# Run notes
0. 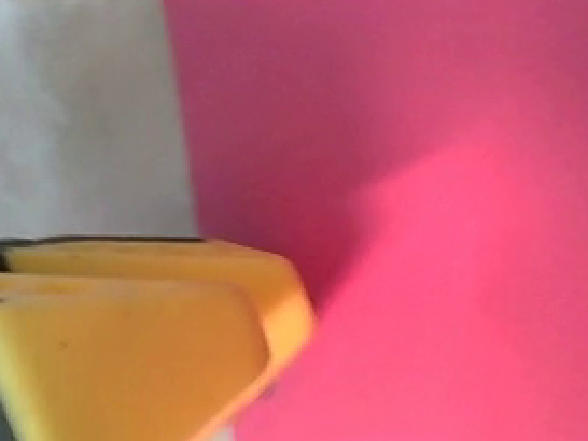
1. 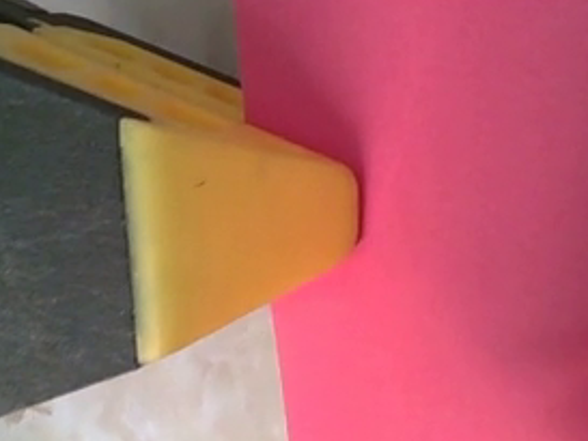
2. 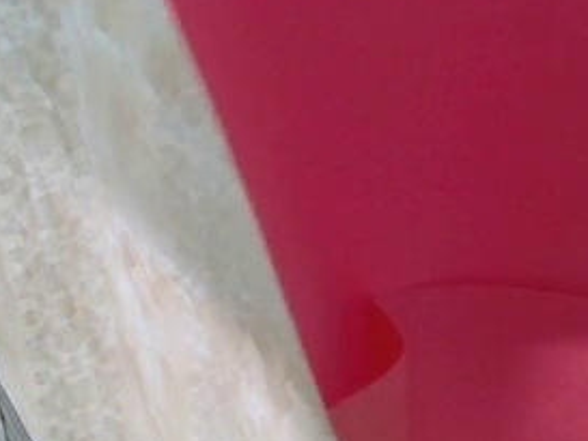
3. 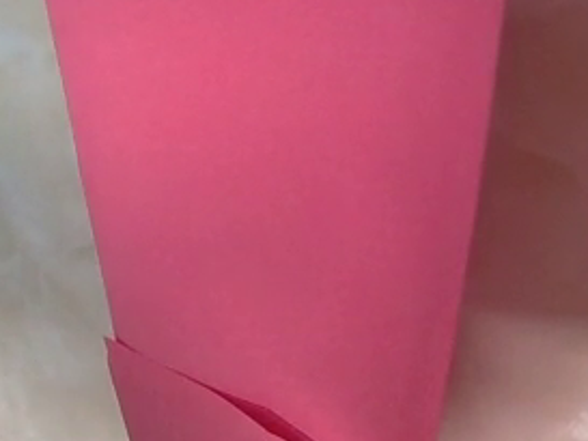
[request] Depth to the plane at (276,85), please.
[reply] 12.8cm
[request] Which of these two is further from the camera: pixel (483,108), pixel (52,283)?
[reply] pixel (52,283)
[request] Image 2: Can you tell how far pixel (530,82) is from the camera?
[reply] 10.3cm
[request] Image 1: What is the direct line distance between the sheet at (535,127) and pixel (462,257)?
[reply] 2.3cm
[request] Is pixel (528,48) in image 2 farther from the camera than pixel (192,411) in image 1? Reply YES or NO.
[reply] NO
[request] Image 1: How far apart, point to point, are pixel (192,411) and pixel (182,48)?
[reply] 9.2cm
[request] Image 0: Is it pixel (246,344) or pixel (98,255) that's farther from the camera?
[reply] pixel (98,255)
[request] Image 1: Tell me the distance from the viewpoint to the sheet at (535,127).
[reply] 12.4cm
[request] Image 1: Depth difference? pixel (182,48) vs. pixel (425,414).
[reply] 5.9cm
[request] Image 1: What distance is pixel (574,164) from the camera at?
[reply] 12.1cm
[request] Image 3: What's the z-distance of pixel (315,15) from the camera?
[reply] 12.0cm
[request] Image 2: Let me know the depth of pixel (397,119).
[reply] 12.0cm
